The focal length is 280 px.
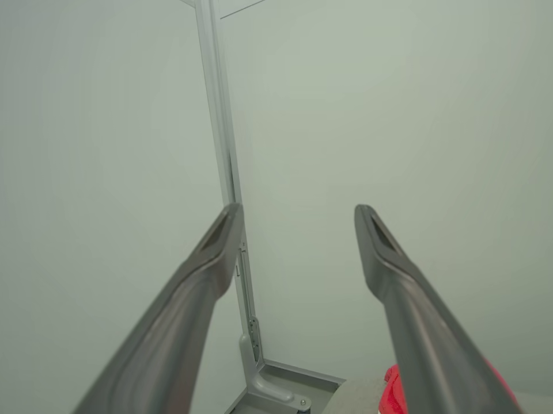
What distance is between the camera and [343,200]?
2.478 ft

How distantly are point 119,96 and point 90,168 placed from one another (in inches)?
5.97

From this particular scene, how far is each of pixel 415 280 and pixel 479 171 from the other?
67.4cm

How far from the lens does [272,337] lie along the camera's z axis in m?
0.974

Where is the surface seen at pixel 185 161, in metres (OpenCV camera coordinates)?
(-0.221, -0.112, 0.691)

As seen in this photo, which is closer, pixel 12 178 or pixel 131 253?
pixel 12 178

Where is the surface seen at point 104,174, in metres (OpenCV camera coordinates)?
(-0.318, -0.061, 0.526)

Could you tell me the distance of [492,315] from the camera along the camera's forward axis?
0.632 meters

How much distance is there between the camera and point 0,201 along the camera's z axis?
15.82 inches

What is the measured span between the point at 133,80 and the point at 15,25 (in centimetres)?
19.3

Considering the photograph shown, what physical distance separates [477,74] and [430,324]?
700 mm

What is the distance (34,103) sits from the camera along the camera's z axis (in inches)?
16.79

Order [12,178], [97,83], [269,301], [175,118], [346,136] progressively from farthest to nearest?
1. [269,301]
2. [346,136]
3. [175,118]
4. [97,83]
5. [12,178]

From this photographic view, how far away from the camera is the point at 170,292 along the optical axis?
7.0cm

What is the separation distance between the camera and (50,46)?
0.437 m

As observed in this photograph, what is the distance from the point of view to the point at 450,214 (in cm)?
63.8

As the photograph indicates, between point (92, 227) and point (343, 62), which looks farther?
point (343, 62)

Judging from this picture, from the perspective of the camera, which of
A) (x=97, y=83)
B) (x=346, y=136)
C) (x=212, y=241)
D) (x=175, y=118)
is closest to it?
(x=212, y=241)

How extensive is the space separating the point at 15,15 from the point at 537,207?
3.255 feet

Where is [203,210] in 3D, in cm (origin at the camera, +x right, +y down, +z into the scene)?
(-19.3, 0.9, 74.9)

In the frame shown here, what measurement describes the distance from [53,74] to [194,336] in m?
0.562

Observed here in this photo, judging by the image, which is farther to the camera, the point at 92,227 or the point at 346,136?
the point at 346,136

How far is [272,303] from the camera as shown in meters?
0.938
